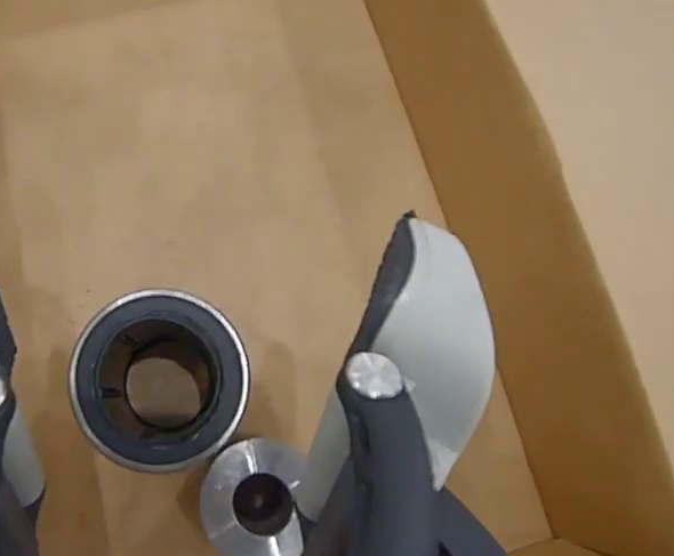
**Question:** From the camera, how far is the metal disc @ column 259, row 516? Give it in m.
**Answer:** 0.164 m

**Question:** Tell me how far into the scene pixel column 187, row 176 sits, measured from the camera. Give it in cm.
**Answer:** 22.6 cm

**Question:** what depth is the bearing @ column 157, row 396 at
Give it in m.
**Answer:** 0.204 m

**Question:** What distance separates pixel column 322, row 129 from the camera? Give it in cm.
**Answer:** 24.3 cm

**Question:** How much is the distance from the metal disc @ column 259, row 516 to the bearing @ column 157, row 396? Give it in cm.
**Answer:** 6.6 cm

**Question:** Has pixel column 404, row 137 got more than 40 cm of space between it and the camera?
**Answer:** no

